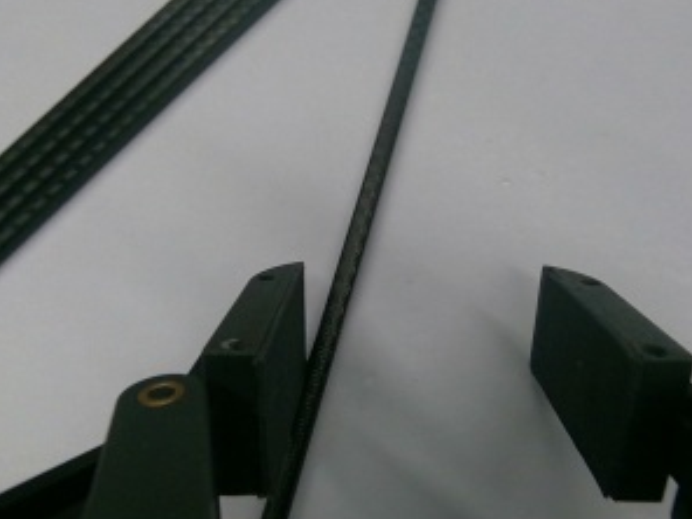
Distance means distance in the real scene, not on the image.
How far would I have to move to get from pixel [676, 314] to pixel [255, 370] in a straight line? 4.0 inches
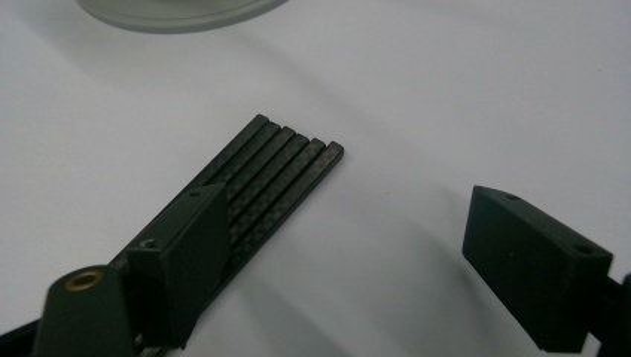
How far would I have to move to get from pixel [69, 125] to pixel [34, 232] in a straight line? 2.0 inches
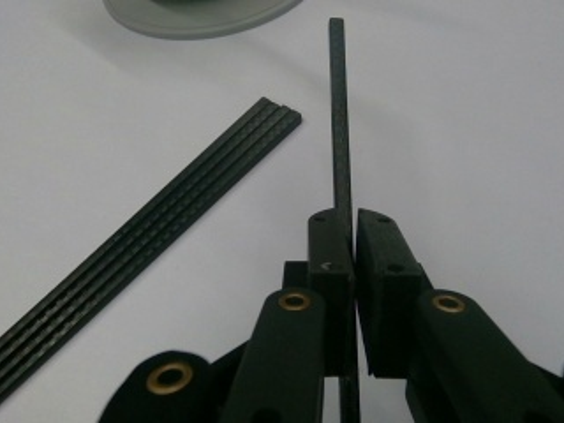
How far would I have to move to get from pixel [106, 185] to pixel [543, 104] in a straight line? 8.8 inches
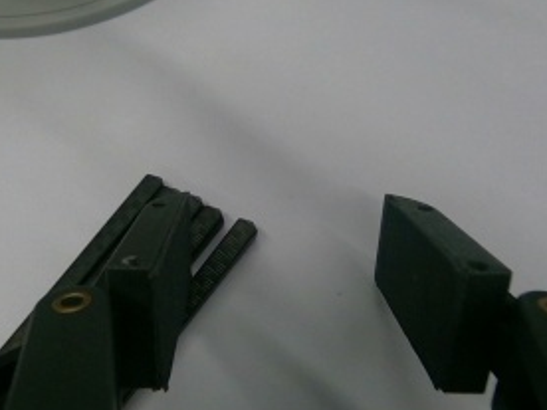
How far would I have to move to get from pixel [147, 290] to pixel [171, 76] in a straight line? 3.7 inches
